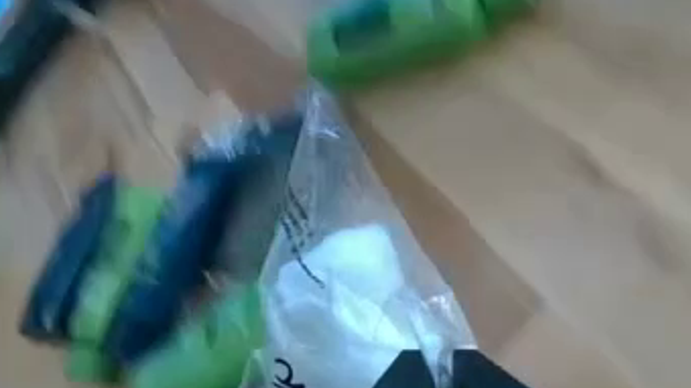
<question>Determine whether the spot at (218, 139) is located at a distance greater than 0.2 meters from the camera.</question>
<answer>Yep</answer>
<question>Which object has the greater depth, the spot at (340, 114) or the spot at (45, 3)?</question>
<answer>The spot at (45, 3)</answer>
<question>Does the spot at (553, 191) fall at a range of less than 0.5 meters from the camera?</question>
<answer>Yep</answer>
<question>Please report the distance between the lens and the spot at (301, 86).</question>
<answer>0.325 meters</answer>
